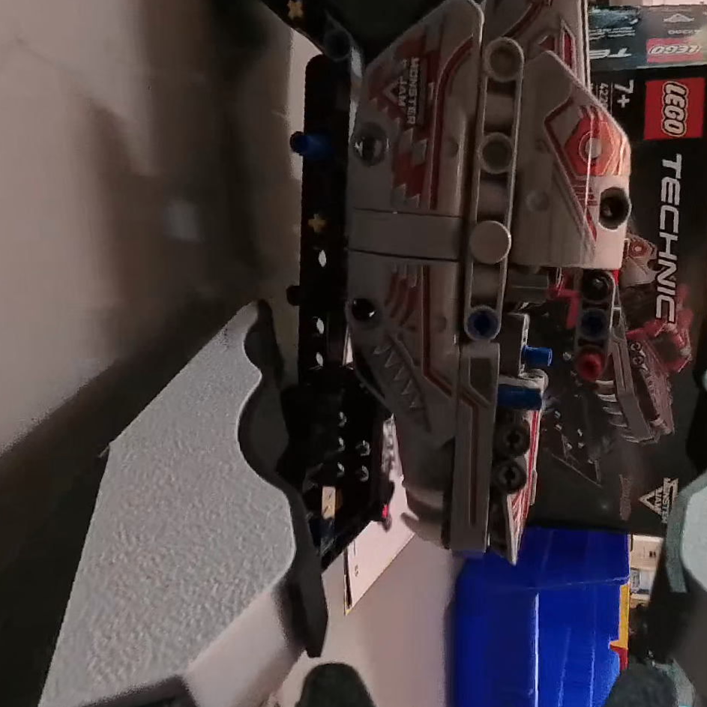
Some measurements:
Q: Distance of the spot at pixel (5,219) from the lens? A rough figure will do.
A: 106 mm
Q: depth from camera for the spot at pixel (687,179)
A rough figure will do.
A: 284 mm
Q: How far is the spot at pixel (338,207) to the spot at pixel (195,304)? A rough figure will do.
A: 38 mm
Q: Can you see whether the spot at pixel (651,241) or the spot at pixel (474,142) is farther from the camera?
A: The spot at pixel (651,241)
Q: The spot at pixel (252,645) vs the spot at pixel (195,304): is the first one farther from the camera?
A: No
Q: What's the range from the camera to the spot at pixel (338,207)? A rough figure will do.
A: 136 mm
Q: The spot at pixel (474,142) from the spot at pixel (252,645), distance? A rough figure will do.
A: 89 mm
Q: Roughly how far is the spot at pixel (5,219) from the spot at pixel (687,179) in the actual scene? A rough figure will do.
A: 297 mm
